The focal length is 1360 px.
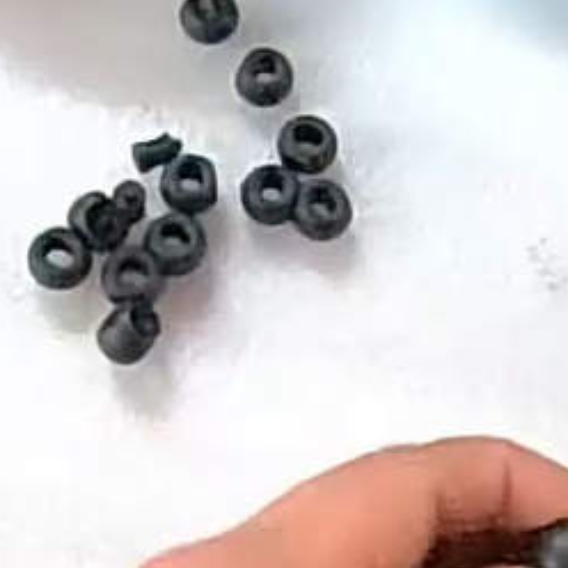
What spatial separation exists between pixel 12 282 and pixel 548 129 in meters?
0.17

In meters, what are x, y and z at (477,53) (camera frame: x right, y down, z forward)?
(0.062, -0.073, 0.431)

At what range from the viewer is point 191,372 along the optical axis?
39.1 cm

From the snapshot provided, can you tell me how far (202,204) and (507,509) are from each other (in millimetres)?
174

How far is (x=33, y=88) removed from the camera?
0.42 meters

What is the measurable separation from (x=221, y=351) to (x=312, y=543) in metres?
0.16

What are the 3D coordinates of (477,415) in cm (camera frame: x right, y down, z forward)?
(5.5, 3.7, 39.2)

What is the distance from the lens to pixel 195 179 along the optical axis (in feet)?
1.31

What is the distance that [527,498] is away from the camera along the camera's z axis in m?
0.25

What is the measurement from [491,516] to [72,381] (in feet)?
0.55

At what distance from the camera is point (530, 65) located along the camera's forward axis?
0.43m

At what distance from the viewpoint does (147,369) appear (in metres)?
0.39

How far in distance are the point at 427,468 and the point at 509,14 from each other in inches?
9.01

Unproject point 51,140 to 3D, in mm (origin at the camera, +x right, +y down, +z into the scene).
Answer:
(-70, -43, 411)

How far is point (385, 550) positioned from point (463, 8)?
0.24 m

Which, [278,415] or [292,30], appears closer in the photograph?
[278,415]

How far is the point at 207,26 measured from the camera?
0.42 m

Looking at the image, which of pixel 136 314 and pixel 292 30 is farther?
pixel 292 30

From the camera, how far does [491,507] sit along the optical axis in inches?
9.86

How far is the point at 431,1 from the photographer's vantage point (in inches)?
17.24
